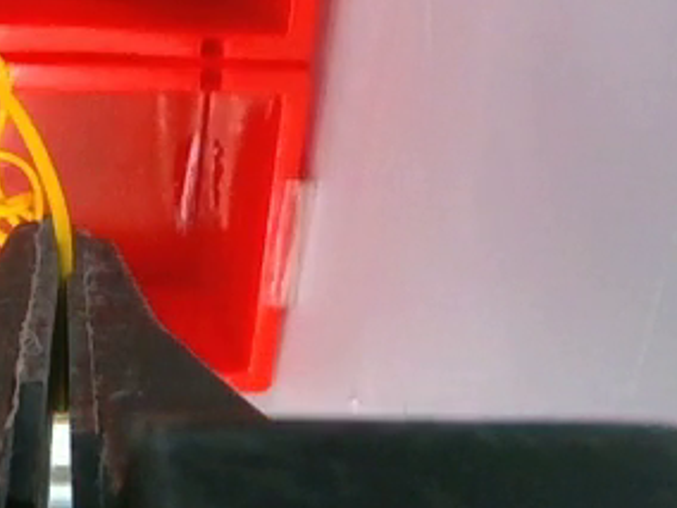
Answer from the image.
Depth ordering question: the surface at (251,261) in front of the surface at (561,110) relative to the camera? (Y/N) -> N
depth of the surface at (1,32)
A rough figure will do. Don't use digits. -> thirty centimetres
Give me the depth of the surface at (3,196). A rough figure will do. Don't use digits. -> thirty-seven centimetres
